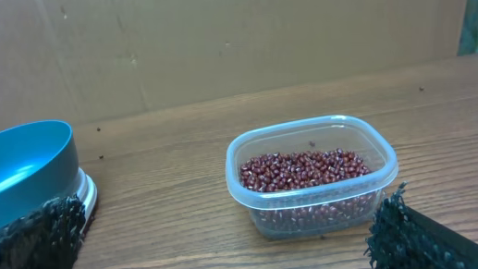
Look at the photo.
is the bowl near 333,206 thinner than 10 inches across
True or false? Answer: true
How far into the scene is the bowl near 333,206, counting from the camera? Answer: 26.2 centimeters
